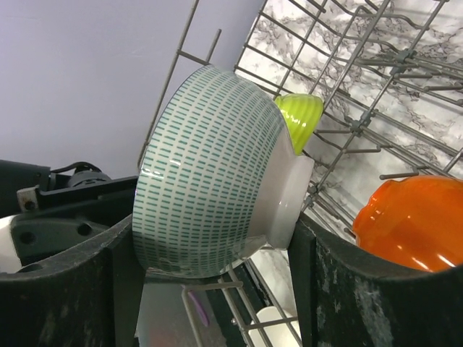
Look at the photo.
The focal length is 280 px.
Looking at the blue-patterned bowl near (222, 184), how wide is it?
roughly 6.5 centimetres
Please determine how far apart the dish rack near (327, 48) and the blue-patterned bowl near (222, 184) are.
roughly 43.7 centimetres
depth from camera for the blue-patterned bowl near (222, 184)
roughly 10.5 centimetres
